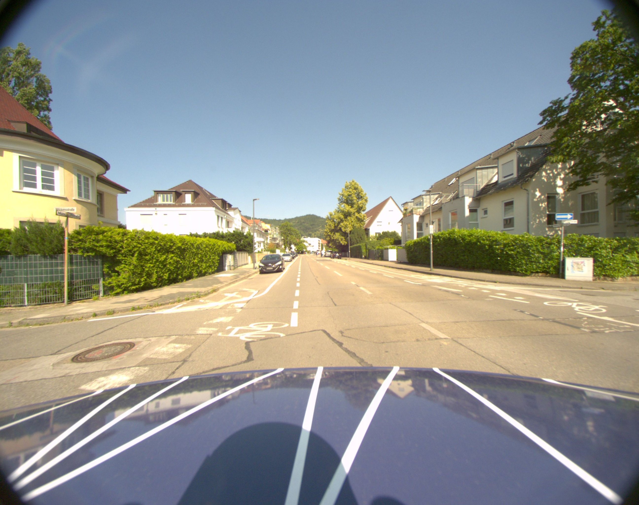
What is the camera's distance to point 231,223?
4143 centimetres

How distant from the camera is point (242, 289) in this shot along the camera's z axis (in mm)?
10497

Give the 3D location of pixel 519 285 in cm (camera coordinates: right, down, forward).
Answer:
(895, 135, 1010)

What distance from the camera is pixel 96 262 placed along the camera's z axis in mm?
7447

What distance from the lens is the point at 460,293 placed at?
8.50m

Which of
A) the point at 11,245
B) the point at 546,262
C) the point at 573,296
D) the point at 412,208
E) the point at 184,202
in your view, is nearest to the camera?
the point at 11,245

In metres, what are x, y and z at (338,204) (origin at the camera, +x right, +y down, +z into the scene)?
(4.38, -12.62, 56.41)

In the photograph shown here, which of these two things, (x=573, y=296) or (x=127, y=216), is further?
(x=127, y=216)

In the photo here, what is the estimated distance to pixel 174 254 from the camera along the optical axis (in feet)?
35.5

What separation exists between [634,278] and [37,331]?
20803mm

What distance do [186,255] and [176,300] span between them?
5.03 m

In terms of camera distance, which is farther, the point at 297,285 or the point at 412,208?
the point at 412,208

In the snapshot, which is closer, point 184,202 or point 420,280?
point 420,280

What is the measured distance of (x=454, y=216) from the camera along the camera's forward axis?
2197 cm

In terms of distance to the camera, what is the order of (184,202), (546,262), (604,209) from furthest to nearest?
(184,202)
(604,209)
(546,262)

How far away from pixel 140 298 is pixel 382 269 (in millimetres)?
17132

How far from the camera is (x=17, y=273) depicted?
6.32m

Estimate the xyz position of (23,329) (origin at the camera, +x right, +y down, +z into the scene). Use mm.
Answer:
(-6958, 1740, 5255)

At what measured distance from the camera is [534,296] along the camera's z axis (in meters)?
7.97

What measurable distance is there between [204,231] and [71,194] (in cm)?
2065

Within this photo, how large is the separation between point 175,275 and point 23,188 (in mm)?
8330

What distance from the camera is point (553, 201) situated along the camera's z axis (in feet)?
57.9

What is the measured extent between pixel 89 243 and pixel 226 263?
1187 centimetres
